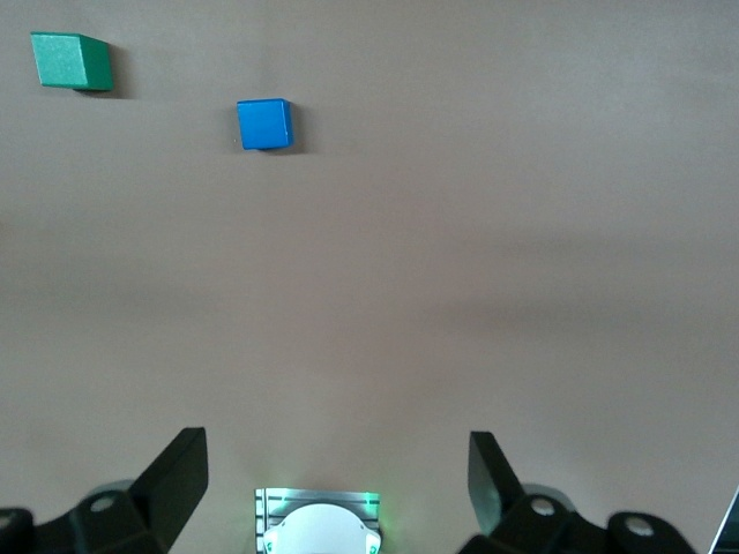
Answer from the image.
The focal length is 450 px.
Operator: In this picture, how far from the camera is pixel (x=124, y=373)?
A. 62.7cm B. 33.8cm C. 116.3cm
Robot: A
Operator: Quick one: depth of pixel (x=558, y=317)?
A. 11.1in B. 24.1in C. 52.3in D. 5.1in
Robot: B
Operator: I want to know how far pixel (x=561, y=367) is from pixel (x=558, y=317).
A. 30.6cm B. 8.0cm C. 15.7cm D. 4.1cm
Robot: B
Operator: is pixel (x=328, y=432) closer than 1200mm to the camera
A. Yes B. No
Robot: A
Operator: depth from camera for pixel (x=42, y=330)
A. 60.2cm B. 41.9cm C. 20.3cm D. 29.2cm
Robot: A
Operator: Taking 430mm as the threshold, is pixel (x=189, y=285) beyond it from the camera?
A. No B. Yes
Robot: B
